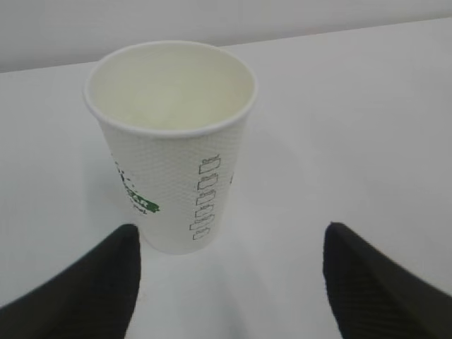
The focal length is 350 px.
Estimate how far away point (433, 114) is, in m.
0.378
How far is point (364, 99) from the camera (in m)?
0.392
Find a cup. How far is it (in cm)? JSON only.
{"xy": [172, 141], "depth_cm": 14.7}
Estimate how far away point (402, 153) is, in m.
0.328
